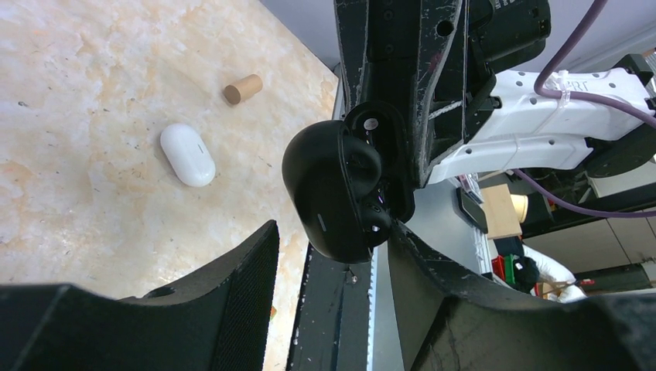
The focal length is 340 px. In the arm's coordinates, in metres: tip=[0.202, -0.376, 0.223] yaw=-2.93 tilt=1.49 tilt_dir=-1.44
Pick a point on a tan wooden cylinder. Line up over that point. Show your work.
Tan wooden cylinder: at (244, 88)
Where the gripper would land: (333, 228)
Gap right in the picture ≈ 0.017 m (measured parallel to the ground, though from here the point appears left of the landing spot)
Gap up in the picture ≈ 0.262 m
Picture right, in the arm's axes = (cos(yaw), sin(yaw)) = (cos(-2.93), sin(-2.93)) = (-0.978, -0.210)
Picture up, in the arm's axes = (-sin(yaw), cos(yaw)) = (0.210, -0.978)
Move = gap right * picture right + gap up * picture up = 0.017 * (-0.978, -0.210) + 0.262 * (0.210, -0.978) = (0.038, -0.260) m
New position = tip + move = (0.202, -0.376) + (0.038, -0.260) = (0.240, -0.636) m
Distance to move = sqrt(0.038^2 + (-0.260)^2) = 0.263 m
Lined up already (within 0.02 m)? 0.263 >= 0.02, so no
